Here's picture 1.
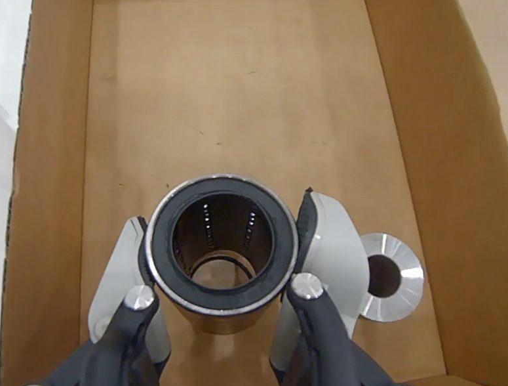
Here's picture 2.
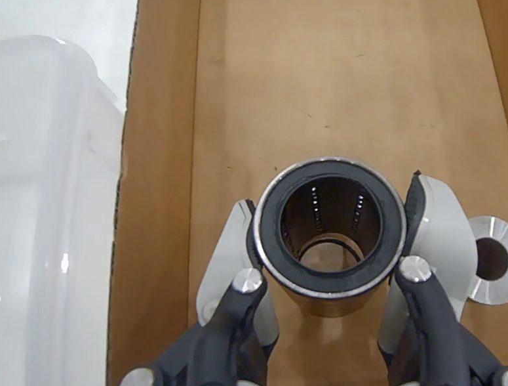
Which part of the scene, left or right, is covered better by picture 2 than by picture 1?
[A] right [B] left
[B]
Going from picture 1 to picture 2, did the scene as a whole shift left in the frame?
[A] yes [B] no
[B]
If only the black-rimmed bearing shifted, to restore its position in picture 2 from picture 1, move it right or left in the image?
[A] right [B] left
[A]
